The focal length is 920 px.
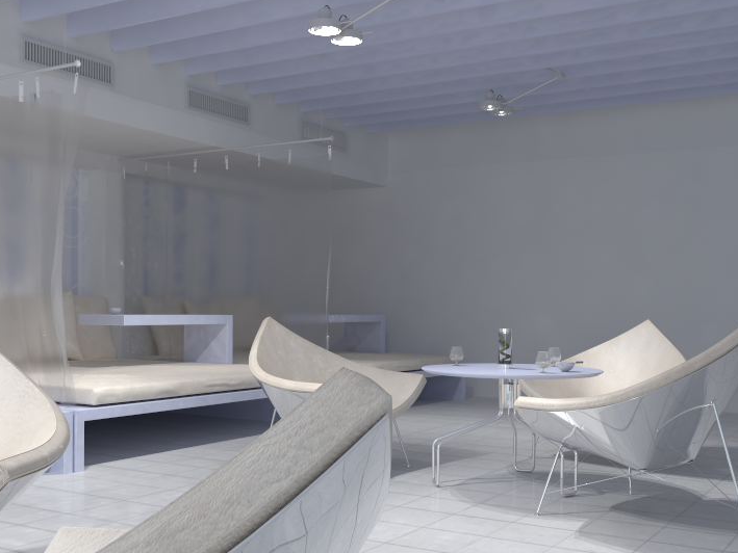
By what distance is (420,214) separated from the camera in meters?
8.89

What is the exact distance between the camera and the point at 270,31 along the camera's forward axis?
579cm

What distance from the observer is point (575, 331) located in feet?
26.4

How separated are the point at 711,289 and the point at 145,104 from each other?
182 inches

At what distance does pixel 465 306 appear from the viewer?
28.2 ft

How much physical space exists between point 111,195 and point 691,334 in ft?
15.8

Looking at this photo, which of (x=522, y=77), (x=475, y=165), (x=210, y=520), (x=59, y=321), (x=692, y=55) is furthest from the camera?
(x=475, y=165)

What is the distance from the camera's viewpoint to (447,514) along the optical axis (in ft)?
11.8

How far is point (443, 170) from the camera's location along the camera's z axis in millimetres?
8775

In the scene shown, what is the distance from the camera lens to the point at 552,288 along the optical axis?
818cm

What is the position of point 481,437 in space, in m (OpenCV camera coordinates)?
(0.71, 1.02, 5.79)

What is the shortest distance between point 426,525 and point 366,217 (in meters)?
6.00

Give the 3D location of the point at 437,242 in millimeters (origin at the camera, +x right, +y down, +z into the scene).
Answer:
(650, -318, 8782)

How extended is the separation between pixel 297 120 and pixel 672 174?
314 cm

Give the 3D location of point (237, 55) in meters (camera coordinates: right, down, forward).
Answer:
(-0.90, -1.51, 6.37)

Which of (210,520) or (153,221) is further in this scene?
(153,221)

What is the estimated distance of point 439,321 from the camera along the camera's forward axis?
8737 millimetres

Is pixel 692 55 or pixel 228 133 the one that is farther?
pixel 228 133

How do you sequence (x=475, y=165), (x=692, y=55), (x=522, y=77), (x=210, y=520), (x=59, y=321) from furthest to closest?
1. (x=475, y=165)
2. (x=522, y=77)
3. (x=692, y=55)
4. (x=59, y=321)
5. (x=210, y=520)

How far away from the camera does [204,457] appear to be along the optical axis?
192 inches

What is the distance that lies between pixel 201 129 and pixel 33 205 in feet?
7.65

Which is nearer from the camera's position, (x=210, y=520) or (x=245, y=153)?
(x=210, y=520)

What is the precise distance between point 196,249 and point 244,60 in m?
1.48
